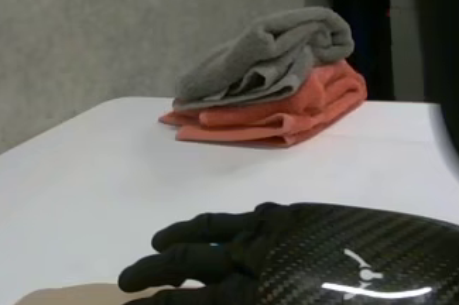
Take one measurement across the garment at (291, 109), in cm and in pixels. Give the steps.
Physical size ≈ 24.5 cm
Opposite edges: (190, 141), (365, 87)
Apparent size = √((365 - 190)² + (141 - 87)²) = 183 px
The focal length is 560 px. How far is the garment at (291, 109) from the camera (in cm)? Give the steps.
Depth = focal length × physical size / apparent size = 560 × 24.5 / 183 = 75.0 cm
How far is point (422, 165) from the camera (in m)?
0.553
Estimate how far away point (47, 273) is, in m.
0.485
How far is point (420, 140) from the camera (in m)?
0.608
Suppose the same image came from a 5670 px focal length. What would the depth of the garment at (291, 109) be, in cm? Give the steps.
Depth = focal length × physical size / apparent size = 5670 × 24.5 / 183 = 759.1 cm
